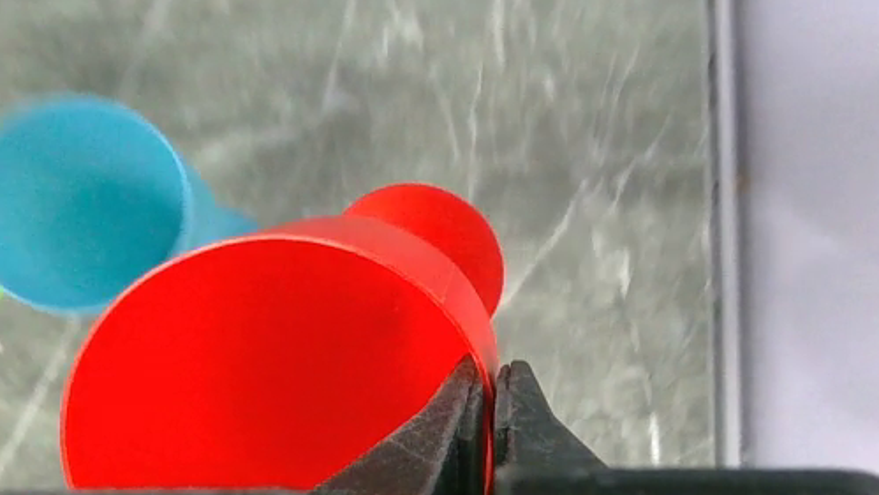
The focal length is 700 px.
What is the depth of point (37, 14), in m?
0.42
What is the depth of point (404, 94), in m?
0.45
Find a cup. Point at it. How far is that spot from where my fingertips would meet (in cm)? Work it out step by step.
Where the fingertips would meet: pixel (509, 365), depth ≈ 14.9 cm
Cup: pixel (81, 199), depth ≈ 30.9 cm
Ahead = object depth - fingertip depth = 30.9 - 14.9 = 16.0 cm
Right of the fingertips ≈ -19.6 cm
Down from the fingertips ≈ -5.6 cm
Straight-line distance = sqrt(ahead^2 + right^2 + down^2) = sqrt(16.0^2 + (-19.6)^2 + (-5.6)^2) = 25.9 cm
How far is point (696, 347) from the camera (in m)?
0.46
